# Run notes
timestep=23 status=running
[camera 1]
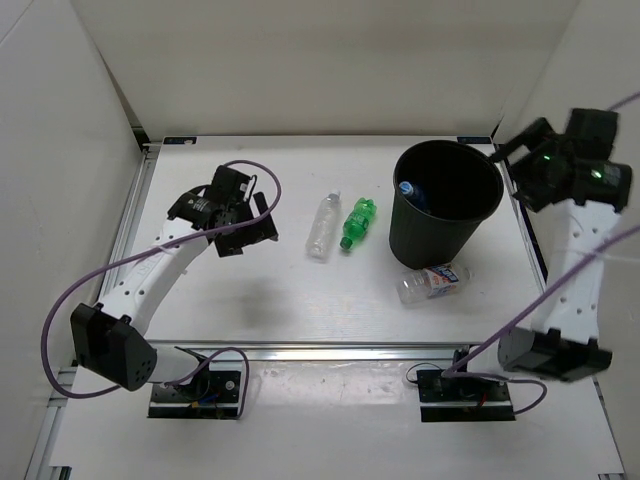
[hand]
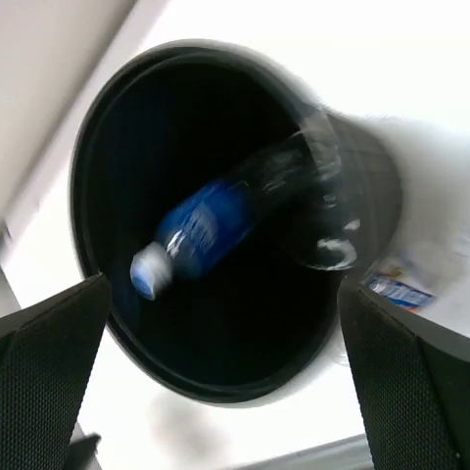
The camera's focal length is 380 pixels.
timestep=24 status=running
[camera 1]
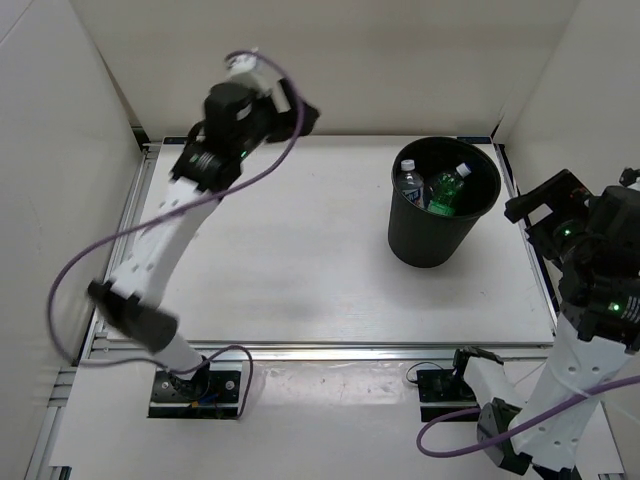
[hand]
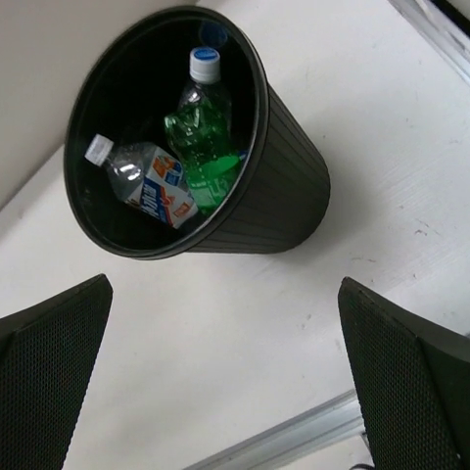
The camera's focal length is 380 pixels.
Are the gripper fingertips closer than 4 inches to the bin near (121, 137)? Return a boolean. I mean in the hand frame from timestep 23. false
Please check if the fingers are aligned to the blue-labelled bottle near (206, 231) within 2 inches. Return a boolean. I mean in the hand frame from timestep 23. false
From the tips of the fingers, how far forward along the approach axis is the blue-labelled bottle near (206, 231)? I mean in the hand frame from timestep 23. 4.9 inches
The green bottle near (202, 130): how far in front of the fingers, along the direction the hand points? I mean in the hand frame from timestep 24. 9.8 inches
